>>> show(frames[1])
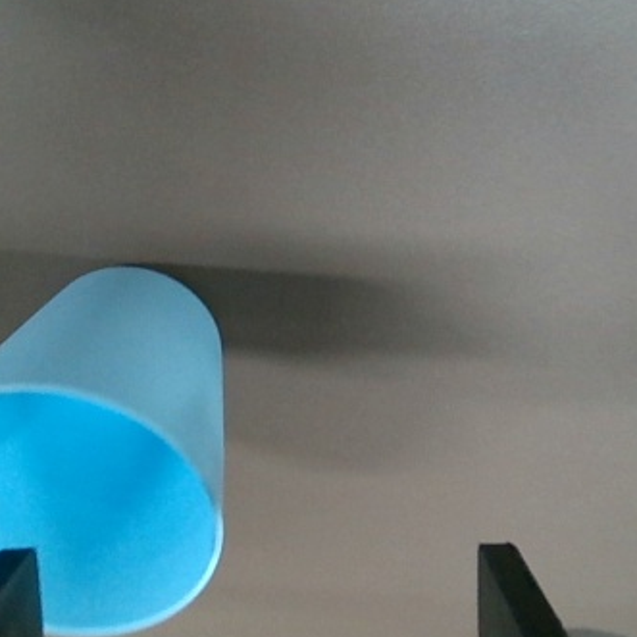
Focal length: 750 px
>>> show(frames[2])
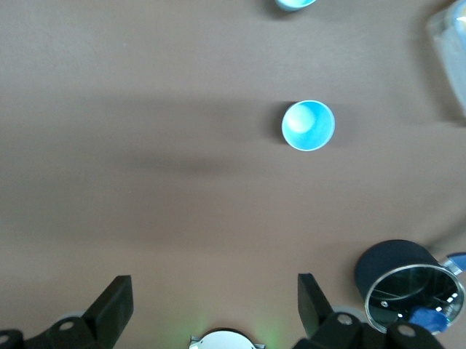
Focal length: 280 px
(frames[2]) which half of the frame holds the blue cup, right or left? right
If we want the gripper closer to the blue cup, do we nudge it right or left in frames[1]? left
